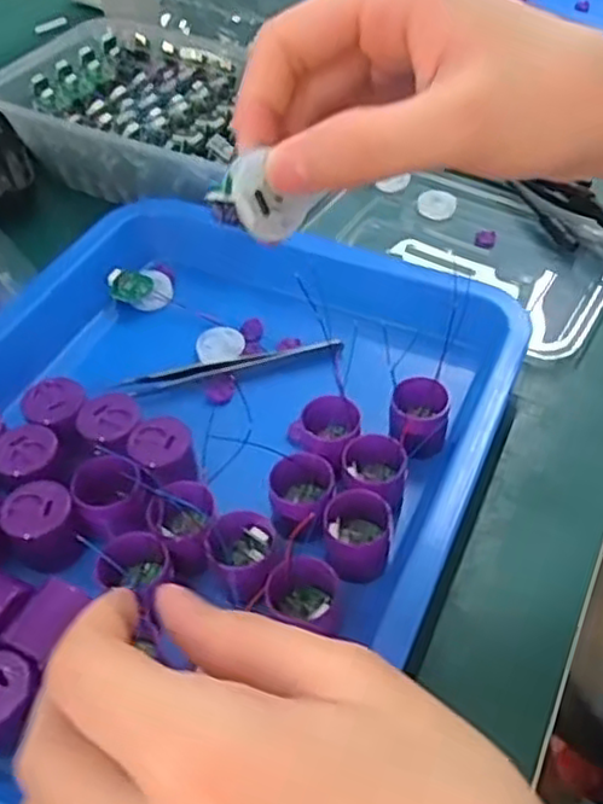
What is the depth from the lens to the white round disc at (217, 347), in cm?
44.3
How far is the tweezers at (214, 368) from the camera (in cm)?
42.6
